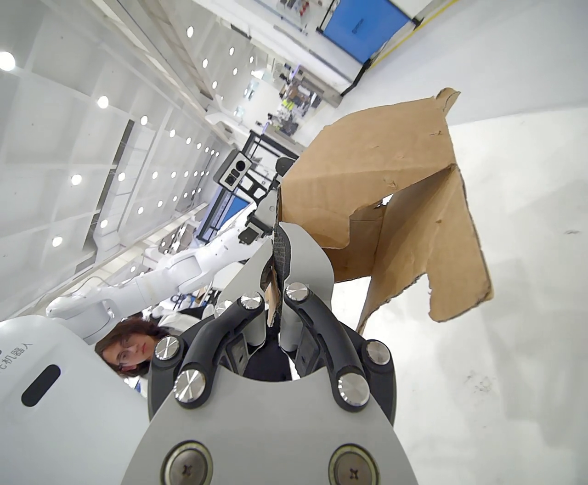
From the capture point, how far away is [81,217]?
3.85 metres

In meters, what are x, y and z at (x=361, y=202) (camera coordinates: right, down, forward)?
(0.043, -0.018, 0.114)

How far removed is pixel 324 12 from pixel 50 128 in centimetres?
422.1

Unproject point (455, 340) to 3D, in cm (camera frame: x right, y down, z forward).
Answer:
(19.9, 11.4, 23.0)

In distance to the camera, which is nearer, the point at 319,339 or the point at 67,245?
the point at 319,339

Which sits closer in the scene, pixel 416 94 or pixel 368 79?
pixel 416 94

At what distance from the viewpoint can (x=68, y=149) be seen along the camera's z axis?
10.166 feet

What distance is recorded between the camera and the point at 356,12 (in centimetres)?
259.1

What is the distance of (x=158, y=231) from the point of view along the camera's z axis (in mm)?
5789

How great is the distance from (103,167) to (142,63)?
191.1 centimetres

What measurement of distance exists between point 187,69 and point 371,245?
5.91m

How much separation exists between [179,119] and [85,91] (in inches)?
91.34

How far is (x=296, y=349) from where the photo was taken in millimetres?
91

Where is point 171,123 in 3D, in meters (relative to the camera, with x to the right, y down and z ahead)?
(-2.437, -2.608, 4.932)

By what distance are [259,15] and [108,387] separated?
4302 mm

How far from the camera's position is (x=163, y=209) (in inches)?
234.07

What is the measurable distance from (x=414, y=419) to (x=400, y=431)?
0.88 inches

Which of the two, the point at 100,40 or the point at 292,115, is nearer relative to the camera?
the point at 100,40

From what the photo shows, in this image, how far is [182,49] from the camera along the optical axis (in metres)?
3.85

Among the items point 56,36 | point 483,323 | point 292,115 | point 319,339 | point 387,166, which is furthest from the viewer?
point 292,115

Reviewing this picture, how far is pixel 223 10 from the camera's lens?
9.697 ft

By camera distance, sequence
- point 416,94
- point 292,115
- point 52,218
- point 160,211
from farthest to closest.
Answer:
point 160,211
point 292,115
point 52,218
point 416,94

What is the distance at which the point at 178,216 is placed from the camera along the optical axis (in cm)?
610.9
